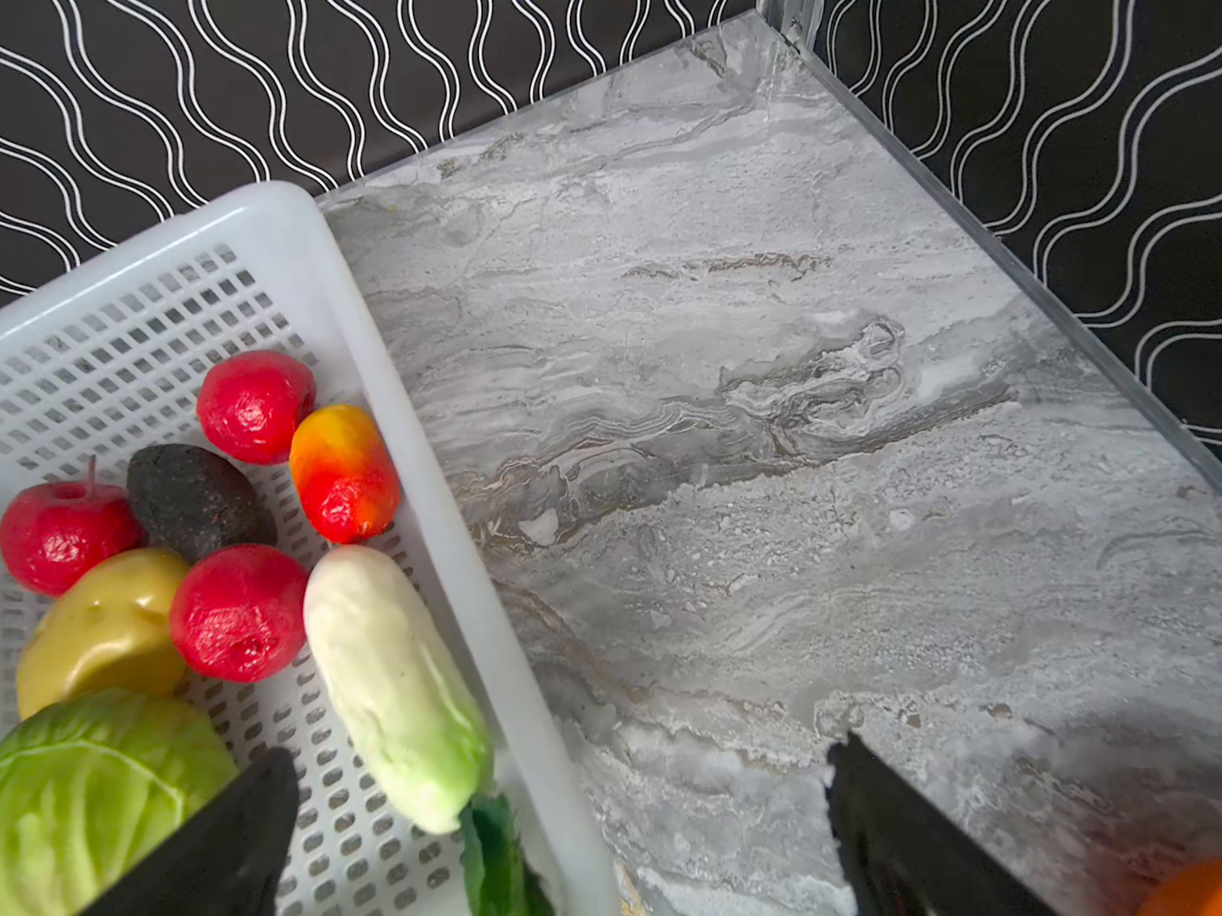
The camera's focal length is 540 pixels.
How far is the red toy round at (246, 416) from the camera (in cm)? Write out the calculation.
True size ≈ 5.7 cm
Edge pixels: (227, 453), (279, 353)
Size in the image = sqrt((279 - 227)^2 + (453 - 353)^2) = 113 px
Distance = focal length * true size / size in the image = 540 * 5.7 / 113 = 27.2 cm
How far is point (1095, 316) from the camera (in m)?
0.330
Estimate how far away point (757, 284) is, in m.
0.327
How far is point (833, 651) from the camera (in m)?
0.244
